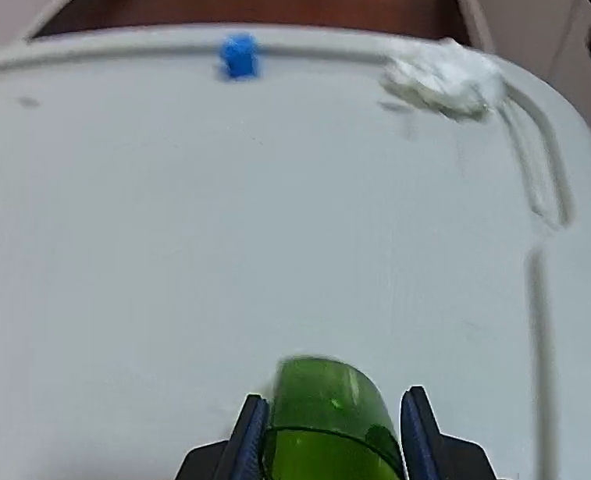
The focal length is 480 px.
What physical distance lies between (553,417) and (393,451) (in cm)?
6.5

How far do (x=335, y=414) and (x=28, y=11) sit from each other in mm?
1175

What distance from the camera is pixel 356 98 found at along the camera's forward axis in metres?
0.238

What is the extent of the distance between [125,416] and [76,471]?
0.027m

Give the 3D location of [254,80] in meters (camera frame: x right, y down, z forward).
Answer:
(-0.023, -0.087, 0.253)

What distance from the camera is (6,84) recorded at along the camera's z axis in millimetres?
285

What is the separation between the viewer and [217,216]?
196 millimetres

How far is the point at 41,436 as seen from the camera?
0.143 metres

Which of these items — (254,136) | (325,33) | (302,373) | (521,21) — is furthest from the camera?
(521,21)

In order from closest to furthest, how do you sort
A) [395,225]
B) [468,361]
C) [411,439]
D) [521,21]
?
[411,439] < [468,361] < [395,225] < [521,21]

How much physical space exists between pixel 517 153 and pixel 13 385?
0.242 metres

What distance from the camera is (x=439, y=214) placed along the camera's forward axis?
0.190m

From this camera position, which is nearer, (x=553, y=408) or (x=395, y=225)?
(x=553, y=408)

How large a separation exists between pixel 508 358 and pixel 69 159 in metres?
0.221

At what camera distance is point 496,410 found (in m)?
0.140

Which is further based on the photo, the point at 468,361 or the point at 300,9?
the point at 300,9

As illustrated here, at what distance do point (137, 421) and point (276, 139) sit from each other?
0.454 feet

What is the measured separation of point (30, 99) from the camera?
26.8 centimetres

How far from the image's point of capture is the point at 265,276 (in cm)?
17.7

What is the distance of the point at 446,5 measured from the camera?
1091 mm

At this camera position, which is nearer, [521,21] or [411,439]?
[411,439]

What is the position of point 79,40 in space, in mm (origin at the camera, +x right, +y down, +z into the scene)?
(-154, -143, 295)

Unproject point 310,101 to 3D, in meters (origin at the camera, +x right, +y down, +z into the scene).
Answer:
(0.007, -0.071, 0.239)
